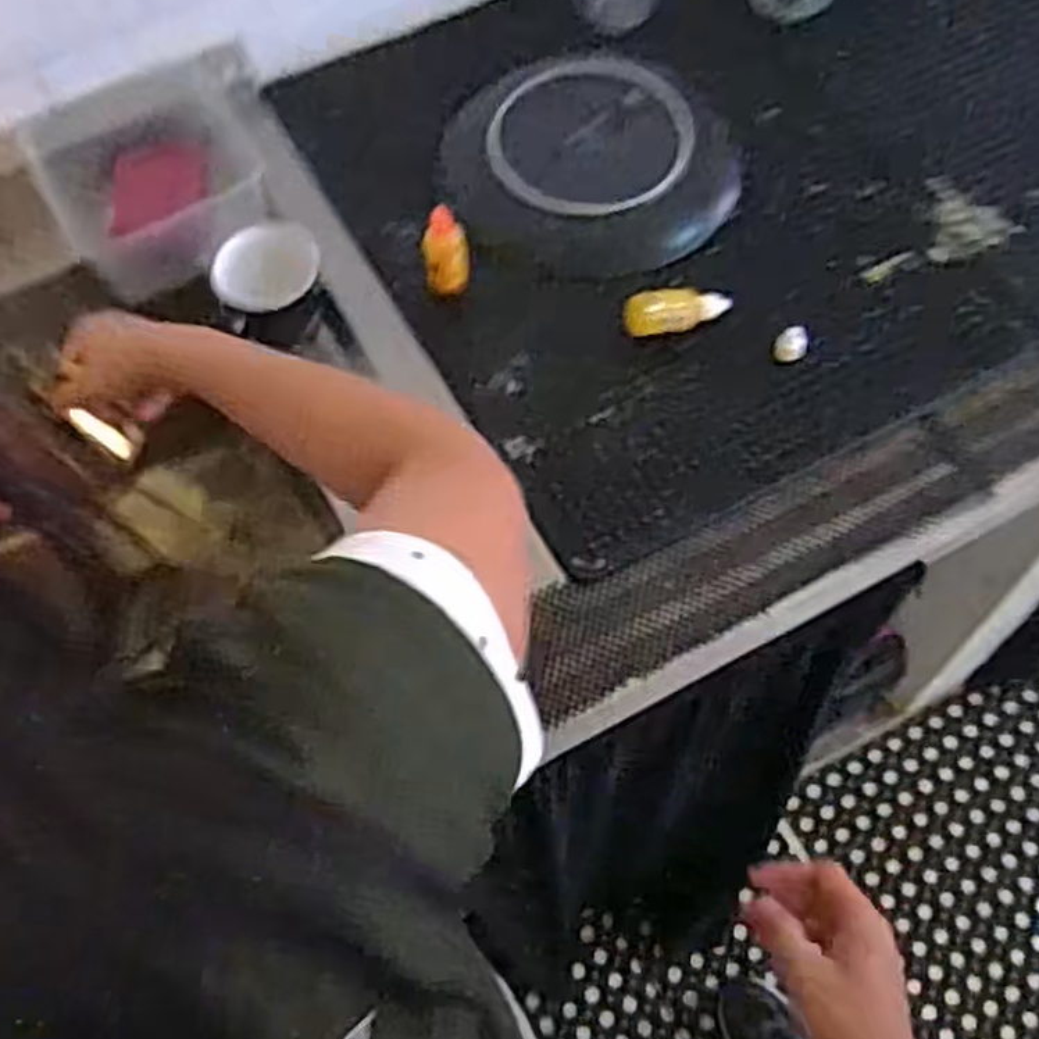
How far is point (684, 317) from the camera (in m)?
0.83
